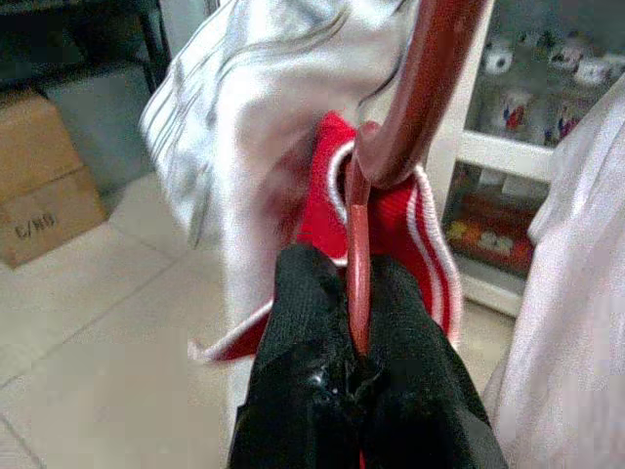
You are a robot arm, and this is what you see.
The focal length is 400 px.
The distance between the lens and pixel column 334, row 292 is 0.07 metres.
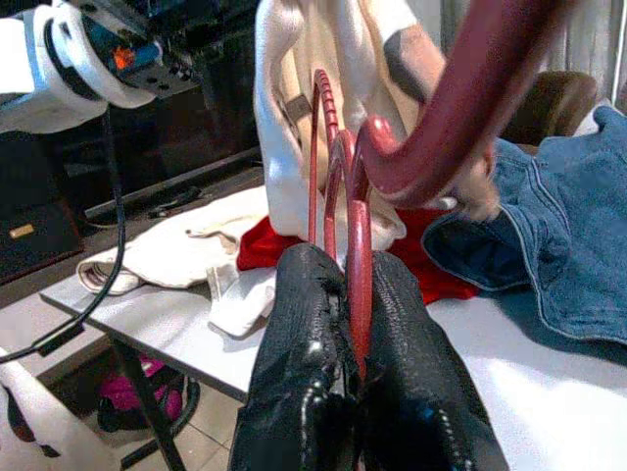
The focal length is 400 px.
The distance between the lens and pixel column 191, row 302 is 0.42 metres.
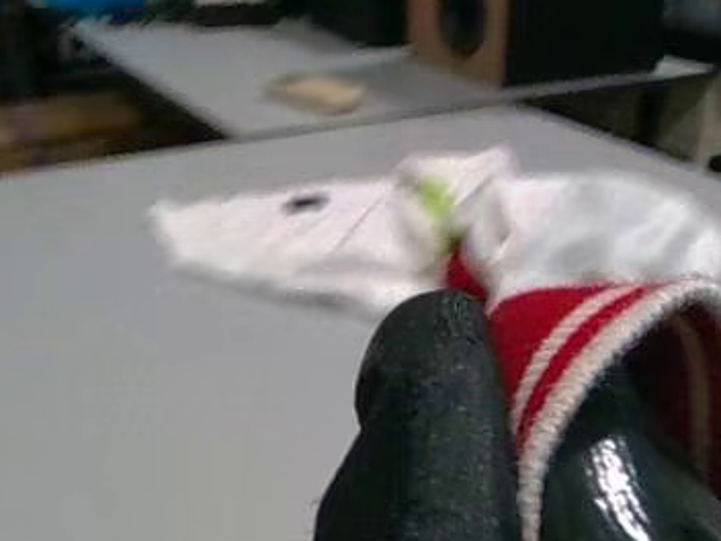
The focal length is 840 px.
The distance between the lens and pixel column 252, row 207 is 0.63 metres.
